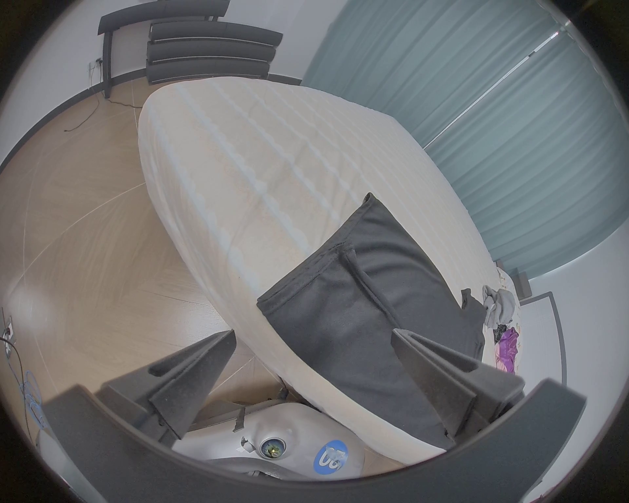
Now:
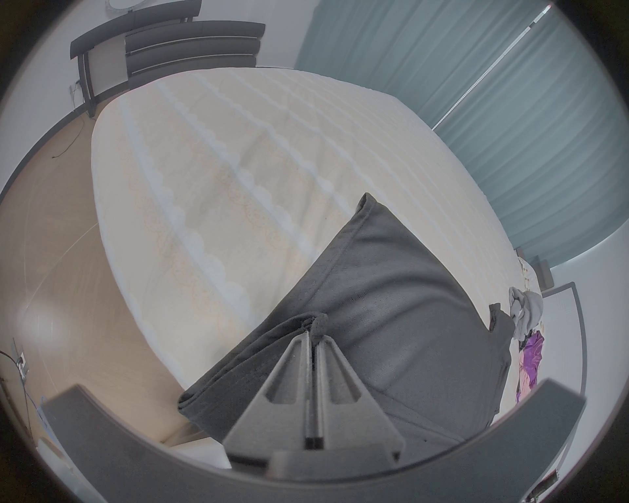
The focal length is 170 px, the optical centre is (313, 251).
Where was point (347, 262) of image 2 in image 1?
[359, 229]
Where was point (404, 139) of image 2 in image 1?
[397, 158]
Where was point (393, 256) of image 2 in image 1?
[386, 232]
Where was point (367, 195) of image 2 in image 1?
[370, 194]
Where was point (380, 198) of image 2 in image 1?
[378, 197]
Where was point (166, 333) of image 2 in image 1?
[252, 254]
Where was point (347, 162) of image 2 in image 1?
[357, 171]
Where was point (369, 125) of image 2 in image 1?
[371, 145]
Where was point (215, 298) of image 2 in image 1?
[287, 236]
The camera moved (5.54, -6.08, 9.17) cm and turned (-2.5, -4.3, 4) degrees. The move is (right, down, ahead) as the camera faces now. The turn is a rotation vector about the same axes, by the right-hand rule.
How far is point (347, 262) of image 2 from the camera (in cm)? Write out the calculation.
In image 1: (359, 229)
Lens distortion: small
With the camera's turn undone = (359, 229) rotated by (2.5, 4.3, -4) degrees = (371, 217)
Shift in y = 217 - 262 = -45 px
Pixels from centre = 217 - 251 = -34 px
Depth = (focal length * move down - pixels from centre * move ahead) / shift = (170 * (-6.08) - (-34) * 9.17) / (-45) = (-1033.6 - (-311.78)) / (-45) = -721.82 / (-45) = 16.0 cm
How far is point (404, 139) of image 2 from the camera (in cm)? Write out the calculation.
In image 1: (397, 158)
Lens distortion: too large to triangulate
Estimated depth ~ 39.2 cm
